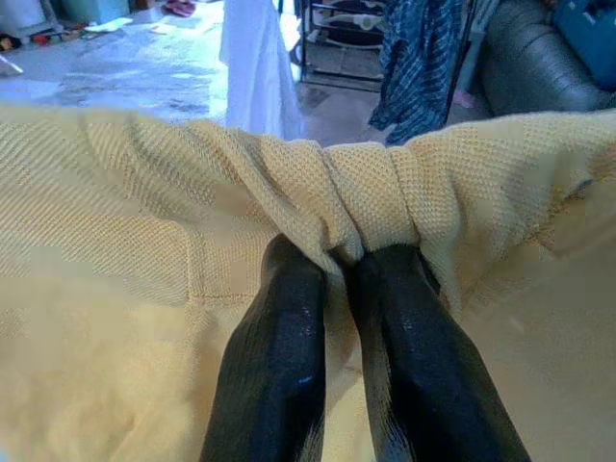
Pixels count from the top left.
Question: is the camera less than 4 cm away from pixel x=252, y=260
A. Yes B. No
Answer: B. No

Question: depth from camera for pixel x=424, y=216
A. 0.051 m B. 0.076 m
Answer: B. 0.076 m

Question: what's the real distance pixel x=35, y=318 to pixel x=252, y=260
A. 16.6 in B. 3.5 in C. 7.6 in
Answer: B. 3.5 in

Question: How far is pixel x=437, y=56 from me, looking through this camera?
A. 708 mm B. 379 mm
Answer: A. 708 mm

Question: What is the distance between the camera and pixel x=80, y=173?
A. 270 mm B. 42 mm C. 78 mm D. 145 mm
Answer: C. 78 mm

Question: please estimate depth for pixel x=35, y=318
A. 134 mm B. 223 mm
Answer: A. 134 mm

